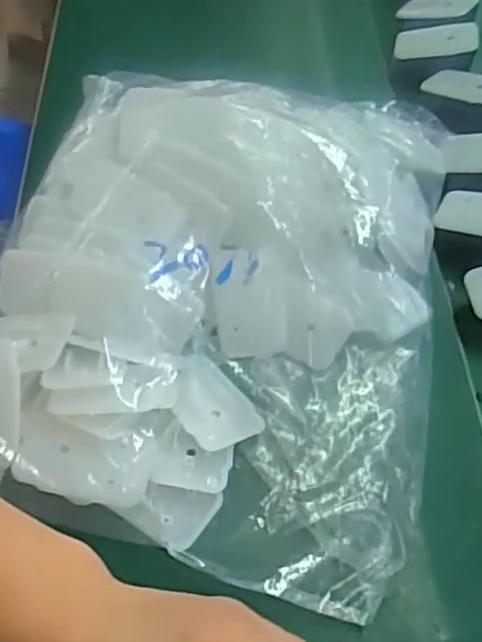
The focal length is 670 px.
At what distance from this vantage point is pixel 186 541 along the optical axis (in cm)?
34.7

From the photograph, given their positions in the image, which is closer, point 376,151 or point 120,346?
point 120,346

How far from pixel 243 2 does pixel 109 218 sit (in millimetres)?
427

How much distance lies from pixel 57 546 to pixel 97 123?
10.88 inches

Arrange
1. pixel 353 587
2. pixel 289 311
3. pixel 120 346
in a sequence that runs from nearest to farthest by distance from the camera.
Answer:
pixel 353 587
pixel 120 346
pixel 289 311

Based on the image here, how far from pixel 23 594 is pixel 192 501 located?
110 millimetres

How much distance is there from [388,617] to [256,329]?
176 millimetres

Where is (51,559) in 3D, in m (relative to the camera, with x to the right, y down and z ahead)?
(-0.080, 0.101, 0.280)

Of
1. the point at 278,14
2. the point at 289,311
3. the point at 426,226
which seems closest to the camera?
the point at 289,311

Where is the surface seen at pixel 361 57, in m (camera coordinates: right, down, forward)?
(0.132, -0.290, 0.750)

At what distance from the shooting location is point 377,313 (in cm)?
41.8

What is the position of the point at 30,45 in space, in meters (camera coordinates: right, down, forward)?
(-0.487, -0.635, 1.555)

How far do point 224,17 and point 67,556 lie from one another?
2.093ft

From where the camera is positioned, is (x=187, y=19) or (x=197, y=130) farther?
(x=187, y=19)

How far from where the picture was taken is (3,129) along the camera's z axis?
2.200 feet

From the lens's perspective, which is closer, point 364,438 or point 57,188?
point 364,438

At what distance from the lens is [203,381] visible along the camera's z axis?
1.273 ft

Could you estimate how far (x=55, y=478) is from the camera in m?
0.338

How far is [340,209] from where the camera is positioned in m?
0.421

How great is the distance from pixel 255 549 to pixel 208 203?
0.675 feet

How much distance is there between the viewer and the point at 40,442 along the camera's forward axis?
353mm

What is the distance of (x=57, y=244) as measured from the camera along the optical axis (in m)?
0.402

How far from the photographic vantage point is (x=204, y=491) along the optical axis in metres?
0.355
